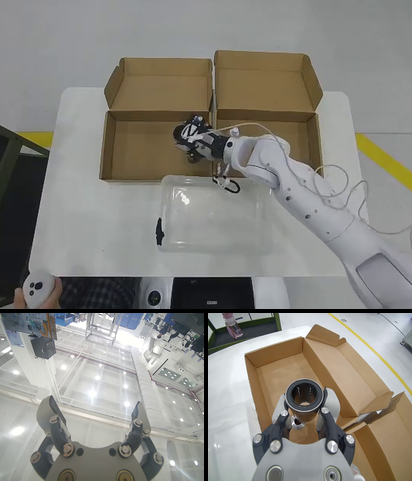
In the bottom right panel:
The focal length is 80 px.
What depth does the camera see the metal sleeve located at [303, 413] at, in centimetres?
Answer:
9.8 centimetres.
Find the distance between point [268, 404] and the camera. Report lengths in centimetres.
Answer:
24.2 centimetres.
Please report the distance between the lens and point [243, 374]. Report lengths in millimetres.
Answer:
284 millimetres.
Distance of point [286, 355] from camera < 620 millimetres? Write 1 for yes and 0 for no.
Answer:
1
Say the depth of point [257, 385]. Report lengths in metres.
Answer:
0.241 metres.
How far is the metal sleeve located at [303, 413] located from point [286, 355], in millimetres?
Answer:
283 millimetres.
